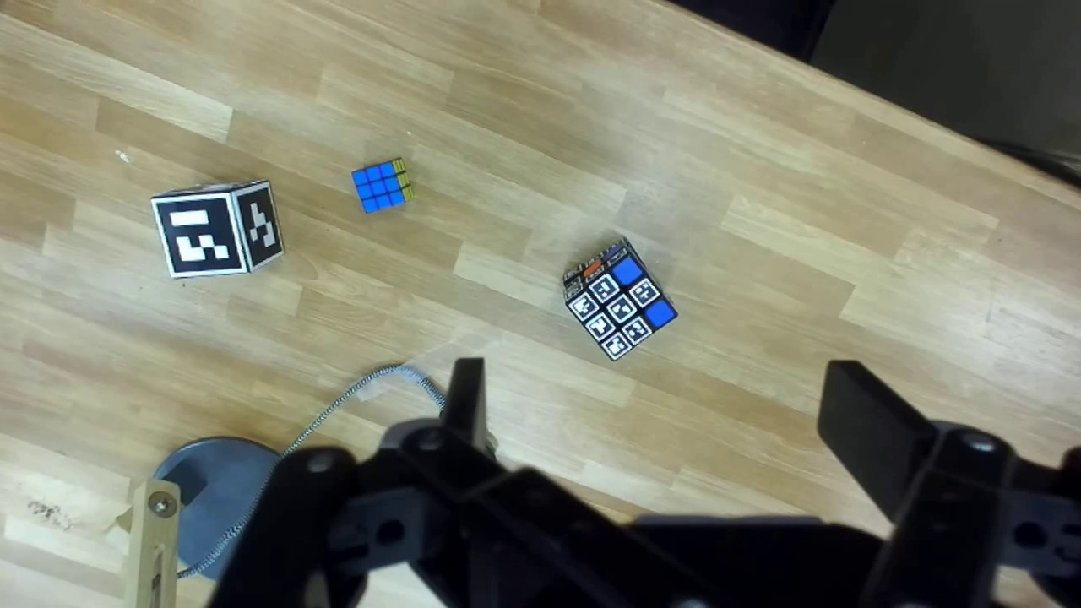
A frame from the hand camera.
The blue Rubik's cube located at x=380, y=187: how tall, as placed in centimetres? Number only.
2.9
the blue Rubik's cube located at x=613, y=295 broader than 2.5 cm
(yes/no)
Yes.
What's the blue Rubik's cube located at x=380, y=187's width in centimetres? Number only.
3.5
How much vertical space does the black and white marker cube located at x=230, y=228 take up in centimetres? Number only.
5.8
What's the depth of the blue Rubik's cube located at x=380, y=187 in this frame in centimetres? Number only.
41.6
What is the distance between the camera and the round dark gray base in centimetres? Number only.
51.1
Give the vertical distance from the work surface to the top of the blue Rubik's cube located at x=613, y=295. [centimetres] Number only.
5.4
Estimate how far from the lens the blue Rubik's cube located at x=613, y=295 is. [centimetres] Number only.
40.8
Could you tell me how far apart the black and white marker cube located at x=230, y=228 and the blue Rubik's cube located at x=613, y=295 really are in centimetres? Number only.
25.1
